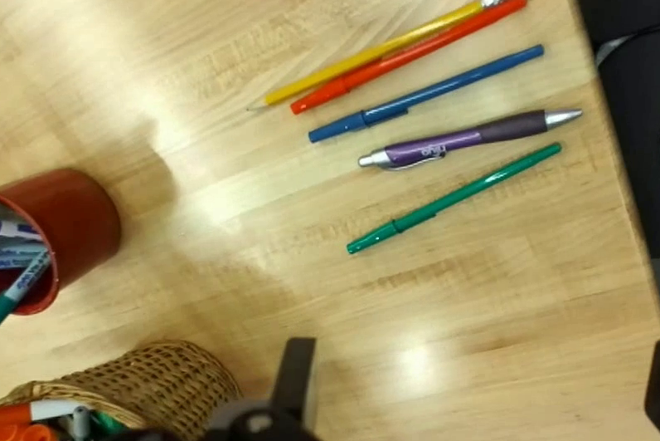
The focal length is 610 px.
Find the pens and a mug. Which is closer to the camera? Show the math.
Pens: at (459, 143), depth: about 37.0 cm
Mug: at (77, 220), depth: about 42.1 cm
Compare the depths: 37.0 < 42.1
Closer to the camera: pens
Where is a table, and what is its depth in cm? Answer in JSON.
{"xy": [472, 328], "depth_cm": 43.6}
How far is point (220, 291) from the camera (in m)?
0.474
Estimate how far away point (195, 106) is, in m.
0.413
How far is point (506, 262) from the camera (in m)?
0.408
